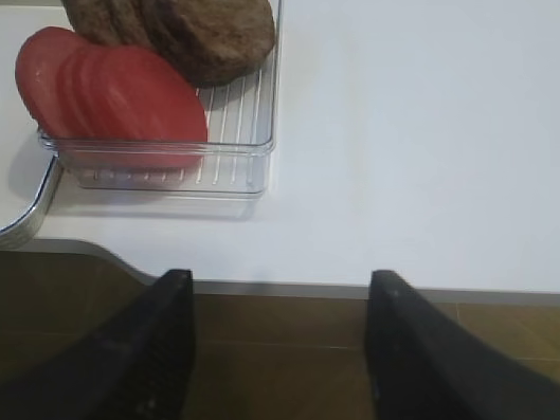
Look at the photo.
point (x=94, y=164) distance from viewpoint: 30.8 cm.
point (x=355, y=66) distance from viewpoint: 39.9 cm.
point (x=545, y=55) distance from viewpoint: 40.6 cm.
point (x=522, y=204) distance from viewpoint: 32.4 cm.
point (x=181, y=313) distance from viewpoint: 10.8 cm.
